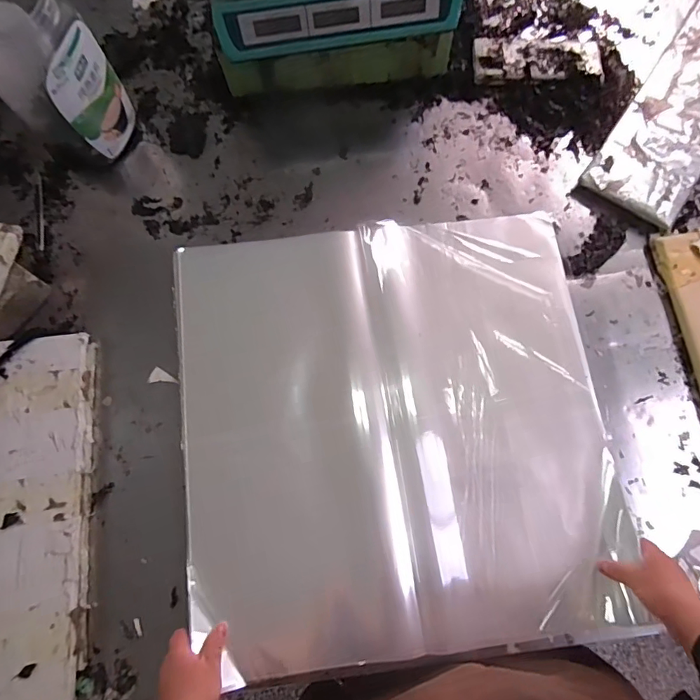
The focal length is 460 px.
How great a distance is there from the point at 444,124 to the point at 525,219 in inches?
8.35

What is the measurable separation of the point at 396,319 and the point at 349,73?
41.6 centimetres

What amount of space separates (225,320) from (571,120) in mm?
626

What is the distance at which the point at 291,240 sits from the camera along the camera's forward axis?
0.640 metres

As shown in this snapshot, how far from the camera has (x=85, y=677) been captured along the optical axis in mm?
537

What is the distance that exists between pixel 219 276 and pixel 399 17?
0.430m

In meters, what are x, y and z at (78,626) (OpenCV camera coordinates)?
(-0.323, 0.332, 0.546)

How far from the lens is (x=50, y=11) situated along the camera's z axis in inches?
22.48

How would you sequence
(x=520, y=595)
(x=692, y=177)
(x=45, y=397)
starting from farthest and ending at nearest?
(x=692, y=177), (x=45, y=397), (x=520, y=595)

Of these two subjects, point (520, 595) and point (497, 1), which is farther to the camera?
point (497, 1)

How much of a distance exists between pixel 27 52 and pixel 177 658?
2.421 ft

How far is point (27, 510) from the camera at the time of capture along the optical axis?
22.55 inches

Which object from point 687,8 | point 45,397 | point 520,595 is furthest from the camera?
point 687,8

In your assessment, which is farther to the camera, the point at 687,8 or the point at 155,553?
the point at 687,8

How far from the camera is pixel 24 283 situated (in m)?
0.647

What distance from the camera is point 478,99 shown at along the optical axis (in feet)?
2.520

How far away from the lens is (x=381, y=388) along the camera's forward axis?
23.74 inches

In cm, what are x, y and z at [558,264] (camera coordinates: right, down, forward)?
(30.2, -12.1, 65.5)

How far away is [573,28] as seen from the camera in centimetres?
79.9

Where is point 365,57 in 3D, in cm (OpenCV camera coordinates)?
(2.7, -45.2, 73.9)

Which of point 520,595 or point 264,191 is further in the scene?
point 264,191

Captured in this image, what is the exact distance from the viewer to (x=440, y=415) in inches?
23.49

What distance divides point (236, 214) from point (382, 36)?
0.323 metres
